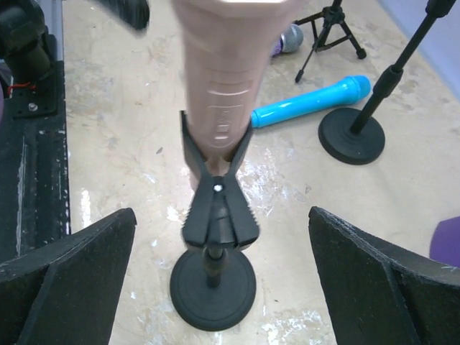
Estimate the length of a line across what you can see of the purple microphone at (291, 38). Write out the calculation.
Actual size ≈ 6.1 cm
Edge pixels: (277, 54), (300, 29)
Apparent size = √((300 − 277)² + (54 − 29)²) = 34 px
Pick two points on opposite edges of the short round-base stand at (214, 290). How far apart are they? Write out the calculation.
Actual size ≈ 10.6 cm
Edge pixels: (170, 290), (255, 290)
Apparent size = 255 − 170 = 85 px
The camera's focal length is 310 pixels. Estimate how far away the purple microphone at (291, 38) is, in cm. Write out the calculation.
Depth = focal length × actual size / apparent size = 310 × 6.1 / 34 = 55.6 cm
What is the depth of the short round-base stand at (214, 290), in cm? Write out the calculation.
Depth = focal length × actual size / apparent size = 310 × 10.6 / 85 = 38.7 cm
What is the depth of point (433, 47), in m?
0.64
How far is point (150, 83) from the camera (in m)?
0.57
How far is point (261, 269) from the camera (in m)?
0.41
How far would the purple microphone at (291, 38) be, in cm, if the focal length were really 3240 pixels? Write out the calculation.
Depth = focal length × actual size / apparent size = 3240 × 6.1 / 34 = 581.3 cm
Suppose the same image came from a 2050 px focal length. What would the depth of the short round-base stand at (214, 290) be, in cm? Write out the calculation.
Depth = focal length × actual size / apparent size = 2050 × 10.6 / 85 = 255.6 cm
